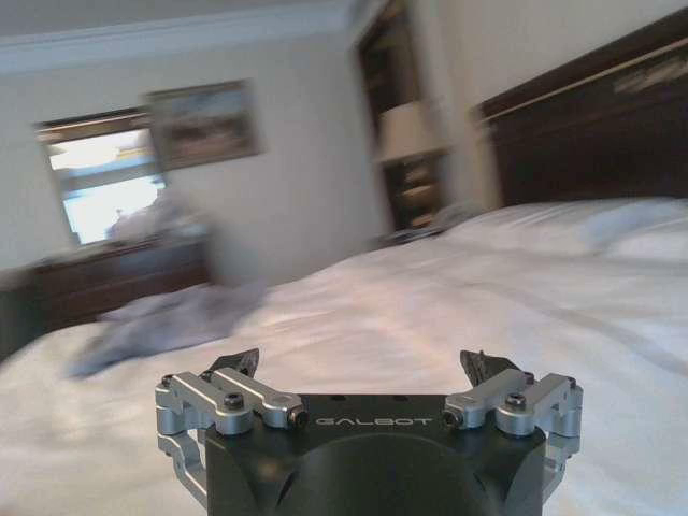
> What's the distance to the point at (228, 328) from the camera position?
1.155 meters
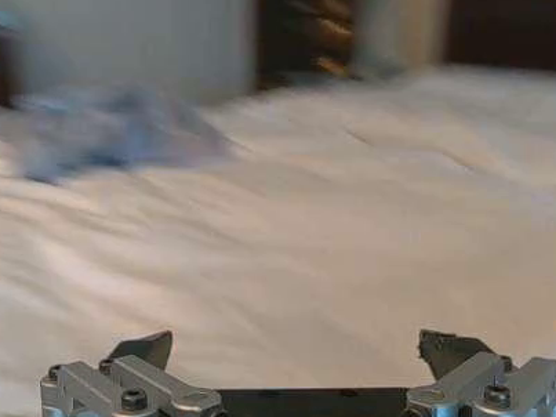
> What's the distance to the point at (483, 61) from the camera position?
2.150 meters
